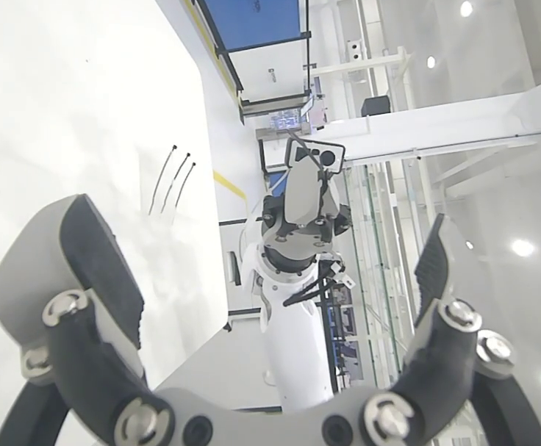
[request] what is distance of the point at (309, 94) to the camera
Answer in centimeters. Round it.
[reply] 304
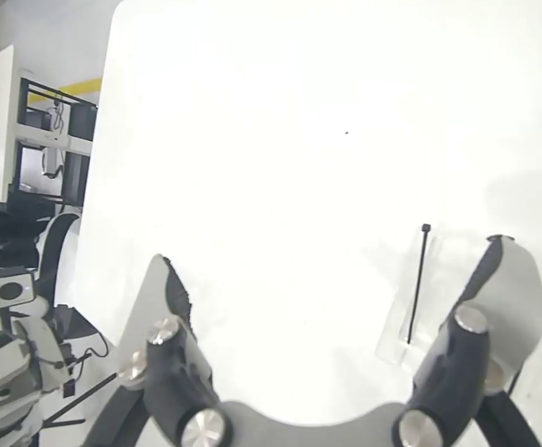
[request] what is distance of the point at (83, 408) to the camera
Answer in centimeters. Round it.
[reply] 230
